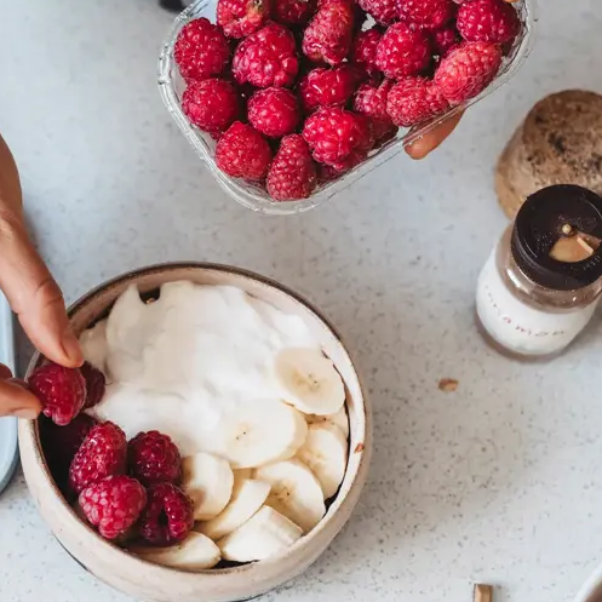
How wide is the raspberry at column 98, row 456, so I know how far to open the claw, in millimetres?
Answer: That'd be about 18 millimetres.
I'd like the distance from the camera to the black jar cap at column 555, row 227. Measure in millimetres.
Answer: I'd say 624 millimetres.
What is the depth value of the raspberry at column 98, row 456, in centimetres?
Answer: I'd say 60.1 centimetres.
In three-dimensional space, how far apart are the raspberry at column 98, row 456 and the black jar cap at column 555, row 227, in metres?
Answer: Best guess: 0.190 metres.
